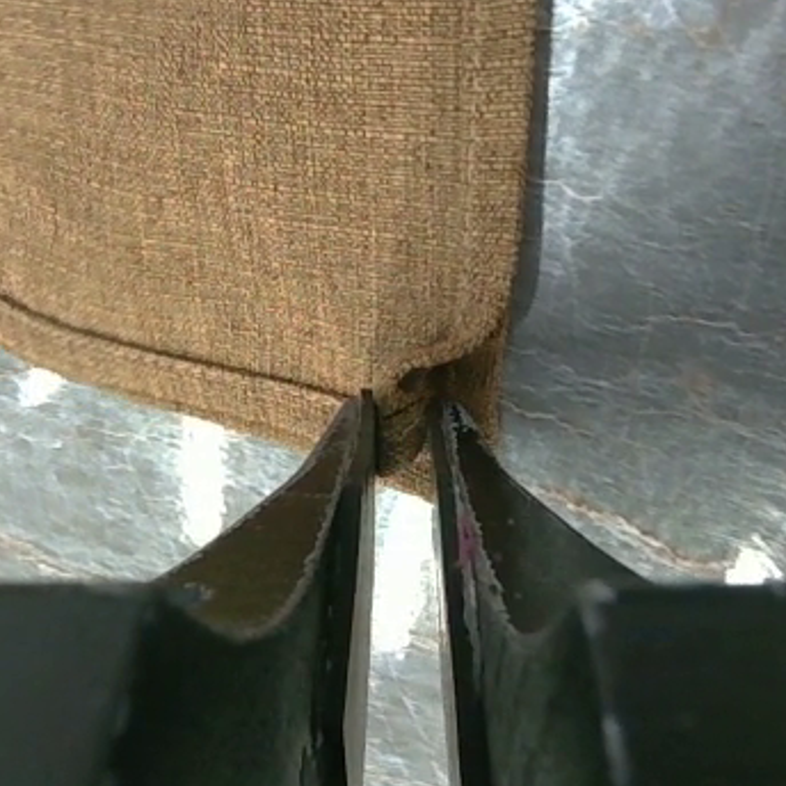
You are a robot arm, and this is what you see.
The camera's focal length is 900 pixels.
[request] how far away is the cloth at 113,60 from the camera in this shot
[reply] 15.4 cm.
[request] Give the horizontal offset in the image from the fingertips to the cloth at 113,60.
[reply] 5.0 cm left.
